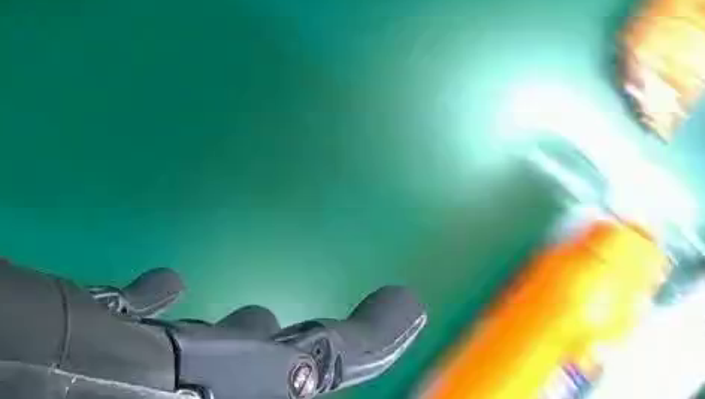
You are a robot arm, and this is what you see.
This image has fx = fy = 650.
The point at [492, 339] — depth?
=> Roughly 40.7 centimetres.
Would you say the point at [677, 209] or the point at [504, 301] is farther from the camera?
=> It would be the point at [677, 209].
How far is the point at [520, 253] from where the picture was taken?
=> Close to 43.4 centimetres.
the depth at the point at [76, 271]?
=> It's roughly 22.1 centimetres from the lens.
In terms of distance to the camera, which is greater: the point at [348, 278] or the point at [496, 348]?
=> It would be the point at [496, 348].
